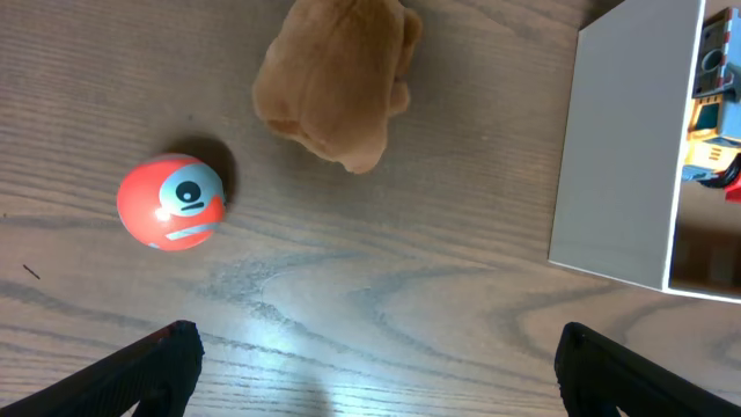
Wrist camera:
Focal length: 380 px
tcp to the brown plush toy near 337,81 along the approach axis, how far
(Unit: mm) Approximately 138 millimetres.
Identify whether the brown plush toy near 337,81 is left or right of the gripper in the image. Should be left.
